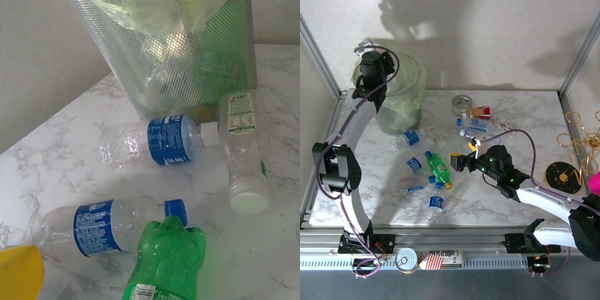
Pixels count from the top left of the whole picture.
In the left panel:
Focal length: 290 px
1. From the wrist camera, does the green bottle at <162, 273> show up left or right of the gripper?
left
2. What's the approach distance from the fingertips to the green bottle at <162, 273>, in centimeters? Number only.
9.4
